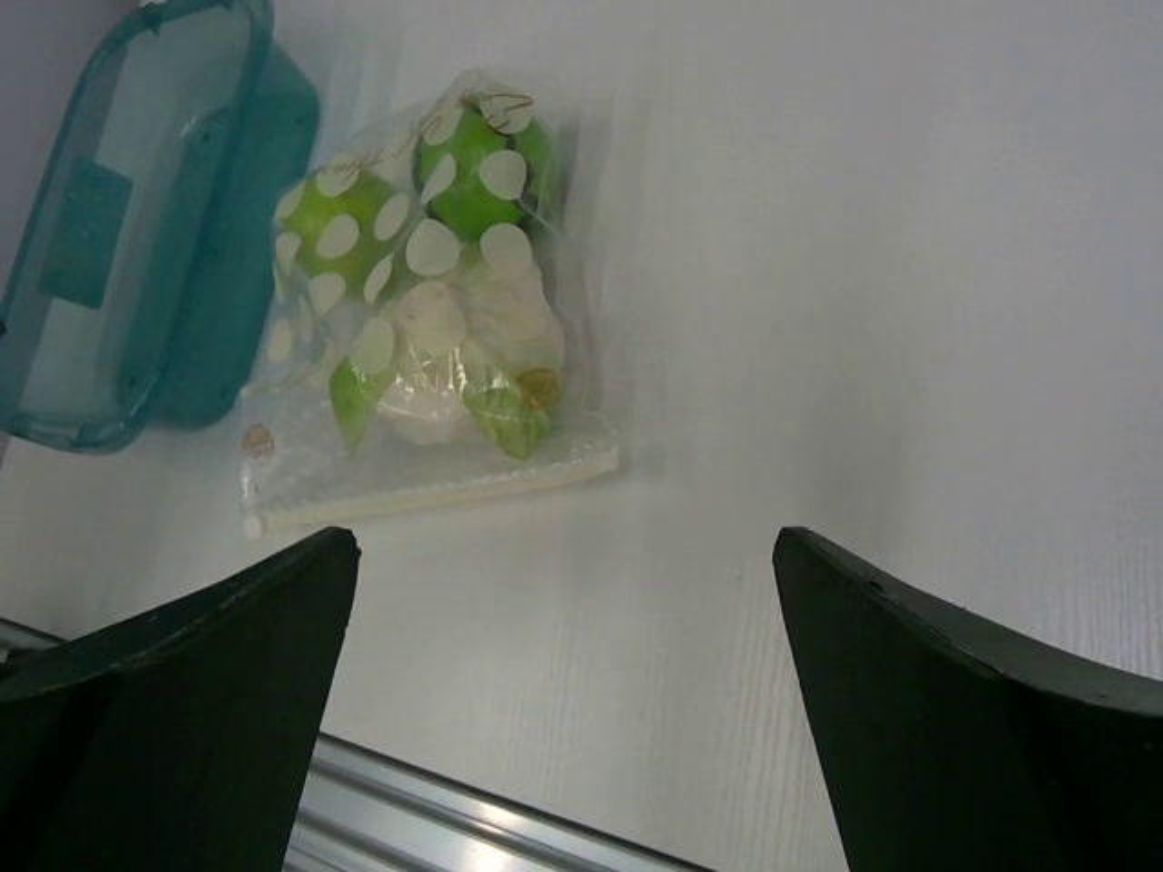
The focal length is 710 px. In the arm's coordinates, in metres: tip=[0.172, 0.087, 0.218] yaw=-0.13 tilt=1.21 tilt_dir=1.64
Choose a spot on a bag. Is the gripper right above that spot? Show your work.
Bag: pixel (422, 376)
Going straight down, the gripper lands at: (774, 603)
Error right in the picture ≈ -0.148 m
Error up in the picture ≈ 0.109 m
Picture right, in the arm's axes = (cos(yaw), sin(yaw)) = (cos(-0.13), sin(-0.13)) = (0.992, -0.130)
Picture up, in the arm's axes = (-sin(yaw), cos(yaw)) = (0.130, 0.992)
Move = error right · picture right + error up · picture up = -0.148 · (0.992, -0.130) + 0.109 · (0.130, 0.992) = (-0.133, 0.127) m
New position = tip + move = (0.172, 0.087) + (-0.133, 0.127) = (0.039, 0.214) m
Length of the move = √((-0.133)² + 0.127²) = 0.184 m
Lined up (within 0.02 m)? 0.184 ≥ 0.02, so no
